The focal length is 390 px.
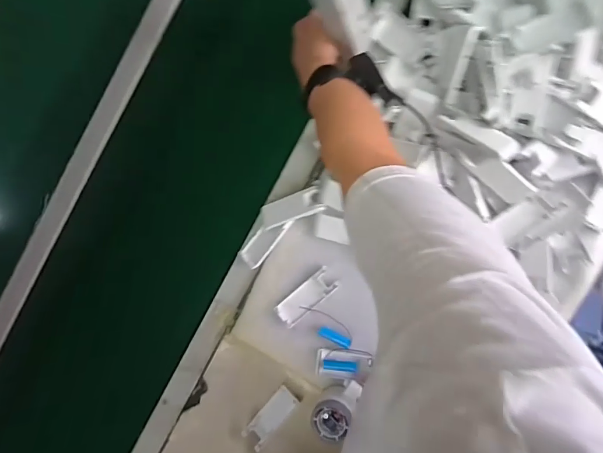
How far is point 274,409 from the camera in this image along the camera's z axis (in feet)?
1.998

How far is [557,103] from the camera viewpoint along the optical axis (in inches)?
17.12

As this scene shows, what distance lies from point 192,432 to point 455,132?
0.594 meters

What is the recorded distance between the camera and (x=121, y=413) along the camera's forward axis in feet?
2.994

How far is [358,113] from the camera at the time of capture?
375mm

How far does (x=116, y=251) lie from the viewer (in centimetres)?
78.8

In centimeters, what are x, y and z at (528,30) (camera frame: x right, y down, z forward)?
(26.8, -23.1, 42.5)

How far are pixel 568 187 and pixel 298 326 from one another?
1.363 feet

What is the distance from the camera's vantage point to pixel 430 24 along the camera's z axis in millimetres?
514

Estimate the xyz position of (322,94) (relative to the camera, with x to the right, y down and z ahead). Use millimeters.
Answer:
(24, -144, 419)

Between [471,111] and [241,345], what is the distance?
478mm

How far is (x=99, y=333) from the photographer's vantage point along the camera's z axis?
836 mm

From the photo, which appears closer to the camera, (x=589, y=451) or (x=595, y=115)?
(x=589, y=451)

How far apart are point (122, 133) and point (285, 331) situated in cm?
44.1

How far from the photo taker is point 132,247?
0.803 m

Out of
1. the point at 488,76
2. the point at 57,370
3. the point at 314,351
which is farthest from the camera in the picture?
the point at 57,370

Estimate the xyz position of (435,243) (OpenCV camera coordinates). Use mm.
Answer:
(91, 11, 260)

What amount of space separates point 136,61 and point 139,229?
306 mm

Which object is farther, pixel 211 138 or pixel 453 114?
pixel 211 138

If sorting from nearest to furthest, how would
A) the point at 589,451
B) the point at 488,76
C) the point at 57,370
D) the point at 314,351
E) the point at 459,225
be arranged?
1. the point at 589,451
2. the point at 459,225
3. the point at 488,76
4. the point at 314,351
5. the point at 57,370

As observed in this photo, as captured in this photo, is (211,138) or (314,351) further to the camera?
(211,138)

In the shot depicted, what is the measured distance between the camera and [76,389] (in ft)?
2.810

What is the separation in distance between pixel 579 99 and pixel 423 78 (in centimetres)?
19.5
